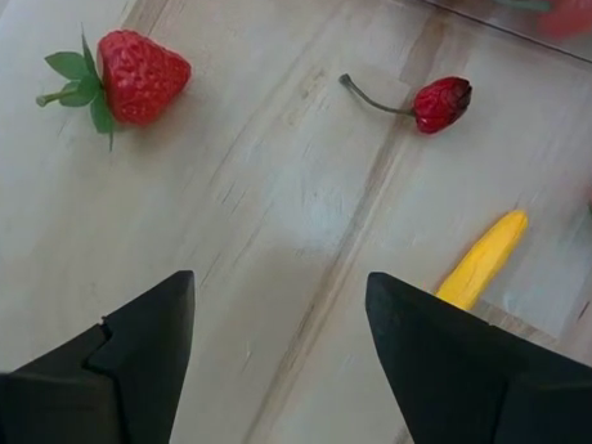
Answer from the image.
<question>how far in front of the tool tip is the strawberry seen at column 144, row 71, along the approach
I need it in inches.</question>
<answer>2.0 in</answer>
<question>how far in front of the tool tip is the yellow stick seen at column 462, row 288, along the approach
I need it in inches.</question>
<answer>1.9 in</answer>
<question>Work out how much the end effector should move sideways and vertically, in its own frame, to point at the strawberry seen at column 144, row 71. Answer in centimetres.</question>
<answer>4.4 cm to the left / 5.3 cm up</answer>
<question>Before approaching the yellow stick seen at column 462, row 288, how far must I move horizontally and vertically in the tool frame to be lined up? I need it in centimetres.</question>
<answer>7.6 cm to the right / 2.7 cm down</answer>
